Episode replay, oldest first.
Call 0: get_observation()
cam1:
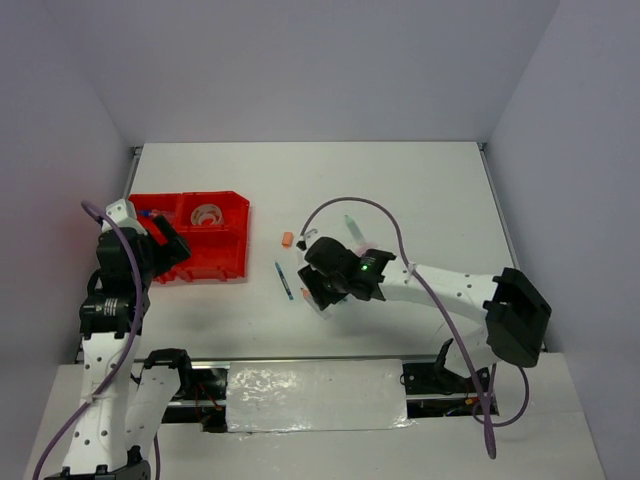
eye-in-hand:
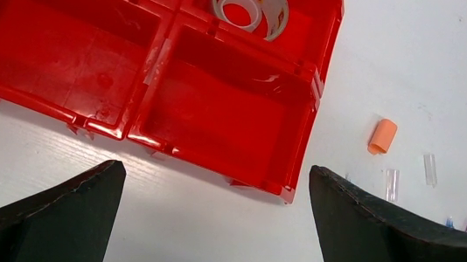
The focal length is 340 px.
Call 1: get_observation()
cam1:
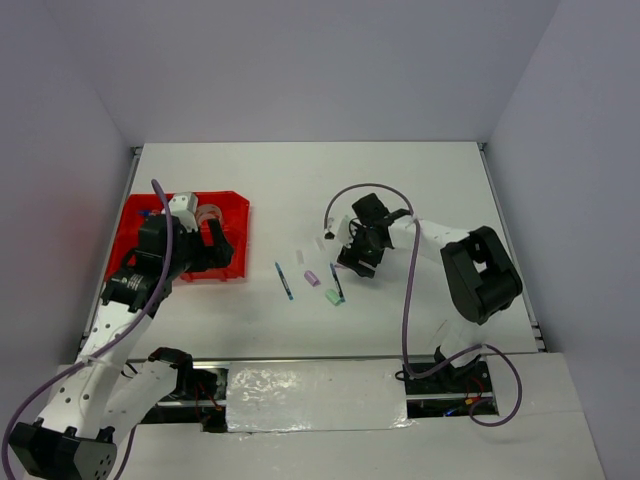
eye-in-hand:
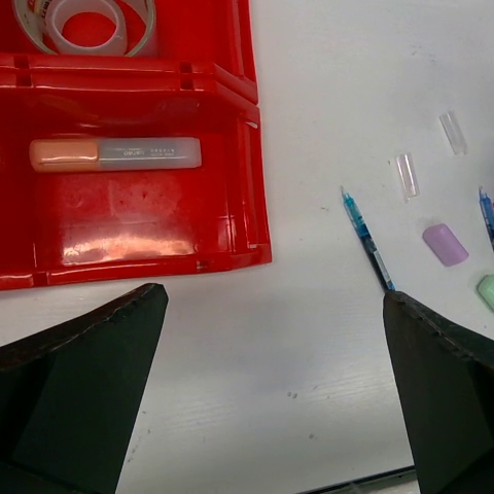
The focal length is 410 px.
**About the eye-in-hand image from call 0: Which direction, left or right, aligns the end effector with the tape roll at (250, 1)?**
For the tape roll at (250, 1), it's right.

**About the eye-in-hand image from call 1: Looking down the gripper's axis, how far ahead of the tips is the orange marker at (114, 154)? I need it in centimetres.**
Looks like 15.3 cm.

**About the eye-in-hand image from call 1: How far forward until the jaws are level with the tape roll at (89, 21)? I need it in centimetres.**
About 23.8 cm along the axis.

